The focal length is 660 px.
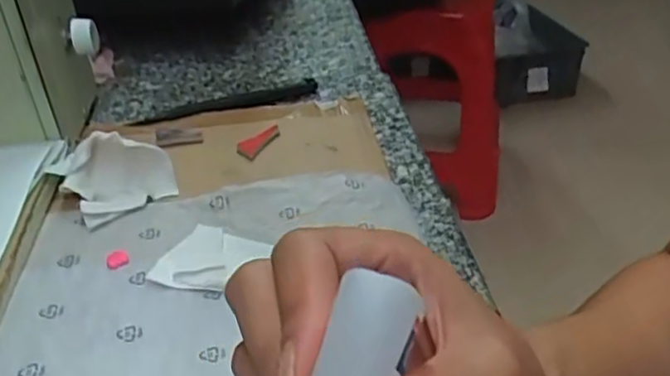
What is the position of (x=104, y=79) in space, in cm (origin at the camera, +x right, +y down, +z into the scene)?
(-21.0, -10.0, 60.0)

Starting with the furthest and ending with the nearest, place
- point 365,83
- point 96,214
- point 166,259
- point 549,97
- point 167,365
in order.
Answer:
point 549,97 > point 365,83 > point 96,214 > point 166,259 > point 167,365

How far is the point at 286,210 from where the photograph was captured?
387 mm

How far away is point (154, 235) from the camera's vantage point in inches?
15.34

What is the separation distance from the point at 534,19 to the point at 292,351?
2.83 metres

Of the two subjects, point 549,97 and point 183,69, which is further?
point 549,97

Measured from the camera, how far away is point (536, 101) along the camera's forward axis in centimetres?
218.6

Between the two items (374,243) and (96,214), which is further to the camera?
(96,214)

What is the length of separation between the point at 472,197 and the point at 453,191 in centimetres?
9.5

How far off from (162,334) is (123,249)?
7.2 centimetres

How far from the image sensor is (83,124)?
50.6 cm

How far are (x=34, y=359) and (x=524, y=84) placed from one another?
6.868 feet

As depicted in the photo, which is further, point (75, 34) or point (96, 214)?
point (75, 34)

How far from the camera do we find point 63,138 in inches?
17.81

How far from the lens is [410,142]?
0.48m

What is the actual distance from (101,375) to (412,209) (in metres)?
0.21

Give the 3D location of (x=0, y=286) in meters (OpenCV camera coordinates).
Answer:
(-0.171, 0.050, 0.336)

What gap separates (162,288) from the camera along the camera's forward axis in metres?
0.35

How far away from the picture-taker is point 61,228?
15.46 inches

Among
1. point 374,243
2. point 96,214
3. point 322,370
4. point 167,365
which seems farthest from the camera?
point 96,214

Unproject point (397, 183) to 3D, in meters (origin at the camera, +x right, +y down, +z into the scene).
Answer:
(0.042, -0.003, 0.443)

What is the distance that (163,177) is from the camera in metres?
0.42

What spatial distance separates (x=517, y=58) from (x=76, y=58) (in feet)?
6.51
